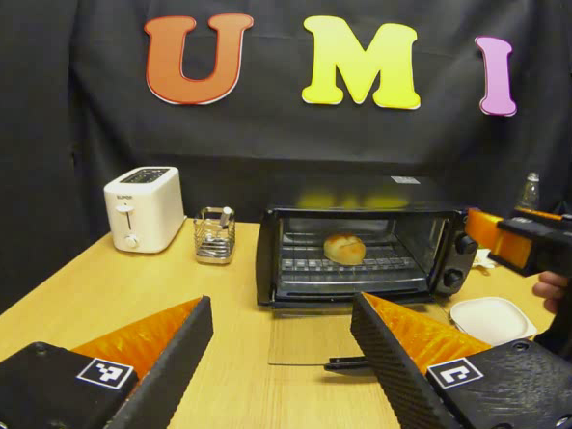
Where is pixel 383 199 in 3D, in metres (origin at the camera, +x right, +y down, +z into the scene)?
(0.148, -0.024, 0.452)

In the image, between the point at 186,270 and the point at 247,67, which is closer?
the point at 186,270

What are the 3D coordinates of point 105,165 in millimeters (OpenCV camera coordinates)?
(-561, -153, 830)

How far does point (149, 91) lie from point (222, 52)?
241 mm

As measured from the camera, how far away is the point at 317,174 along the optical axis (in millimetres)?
810

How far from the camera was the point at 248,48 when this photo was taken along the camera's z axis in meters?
0.713

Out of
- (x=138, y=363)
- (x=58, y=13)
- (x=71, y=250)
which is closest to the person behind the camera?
(x=138, y=363)

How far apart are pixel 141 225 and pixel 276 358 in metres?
0.389

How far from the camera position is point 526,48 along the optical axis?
66.0cm

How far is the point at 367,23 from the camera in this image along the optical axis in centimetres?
69.4

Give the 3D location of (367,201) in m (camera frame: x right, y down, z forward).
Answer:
(0.118, -0.018, 0.433)

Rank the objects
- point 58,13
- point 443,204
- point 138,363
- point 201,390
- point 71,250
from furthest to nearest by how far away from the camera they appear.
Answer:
point 71,250, point 58,13, point 443,204, point 201,390, point 138,363

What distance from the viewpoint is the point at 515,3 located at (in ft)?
1.961

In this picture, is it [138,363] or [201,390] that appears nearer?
[138,363]

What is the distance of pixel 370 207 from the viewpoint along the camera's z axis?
40.8 cm

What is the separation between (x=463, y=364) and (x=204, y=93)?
0.839 m

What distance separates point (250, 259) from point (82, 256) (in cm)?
35.9

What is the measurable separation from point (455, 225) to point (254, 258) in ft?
1.275

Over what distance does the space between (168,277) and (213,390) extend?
0.932 ft

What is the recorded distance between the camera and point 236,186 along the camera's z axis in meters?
0.827

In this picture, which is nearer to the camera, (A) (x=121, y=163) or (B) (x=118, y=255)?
(B) (x=118, y=255)

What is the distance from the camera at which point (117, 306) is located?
429mm

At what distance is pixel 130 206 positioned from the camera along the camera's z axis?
0.553 metres
